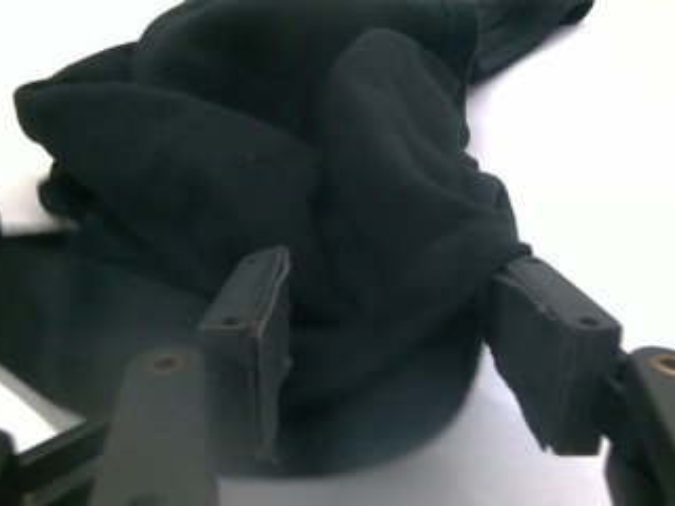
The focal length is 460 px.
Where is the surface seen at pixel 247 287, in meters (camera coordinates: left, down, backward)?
(0.017, 0.007, -0.086)

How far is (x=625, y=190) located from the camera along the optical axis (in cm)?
21.5

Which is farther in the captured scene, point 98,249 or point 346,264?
point 98,249

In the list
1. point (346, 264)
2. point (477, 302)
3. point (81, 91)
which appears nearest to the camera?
point (477, 302)

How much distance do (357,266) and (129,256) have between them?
0.09 m

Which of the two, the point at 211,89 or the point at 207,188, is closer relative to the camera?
the point at 207,188

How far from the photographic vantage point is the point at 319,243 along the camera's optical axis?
13.1cm

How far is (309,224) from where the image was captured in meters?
0.13

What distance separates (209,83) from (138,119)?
2.9 cm

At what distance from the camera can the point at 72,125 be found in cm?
16.7

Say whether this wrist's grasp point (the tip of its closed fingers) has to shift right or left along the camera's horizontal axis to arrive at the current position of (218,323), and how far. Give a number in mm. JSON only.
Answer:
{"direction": "left", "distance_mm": 30}

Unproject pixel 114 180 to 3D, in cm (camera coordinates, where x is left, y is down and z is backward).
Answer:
(7.7, -2.5, -15.9)

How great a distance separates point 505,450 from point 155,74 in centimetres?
17.9

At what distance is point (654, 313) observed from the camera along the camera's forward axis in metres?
0.17

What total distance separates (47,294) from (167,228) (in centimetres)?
5.2

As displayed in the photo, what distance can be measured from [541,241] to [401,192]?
112mm

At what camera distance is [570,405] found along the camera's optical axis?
73 mm

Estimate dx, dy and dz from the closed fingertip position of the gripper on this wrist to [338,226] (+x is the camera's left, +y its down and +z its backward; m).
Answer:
(0.011, -0.016, -0.017)

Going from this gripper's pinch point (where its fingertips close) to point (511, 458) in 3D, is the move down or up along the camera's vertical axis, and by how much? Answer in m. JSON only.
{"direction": "down", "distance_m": 0.056}

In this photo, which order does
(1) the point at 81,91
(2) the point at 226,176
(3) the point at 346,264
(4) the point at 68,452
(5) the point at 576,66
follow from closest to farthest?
(4) the point at 68,452 → (3) the point at 346,264 → (2) the point at 226,176 → (1) the point at 81,91 → (5) the point at 576,66

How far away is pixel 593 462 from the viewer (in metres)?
0.14

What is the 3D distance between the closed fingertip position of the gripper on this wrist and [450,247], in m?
0.02

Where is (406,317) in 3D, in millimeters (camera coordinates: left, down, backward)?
(-15, 14, -101)

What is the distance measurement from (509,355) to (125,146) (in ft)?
0.47

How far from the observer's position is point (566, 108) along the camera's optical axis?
0.26 m

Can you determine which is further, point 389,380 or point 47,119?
point 47,119

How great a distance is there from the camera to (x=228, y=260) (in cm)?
14.2
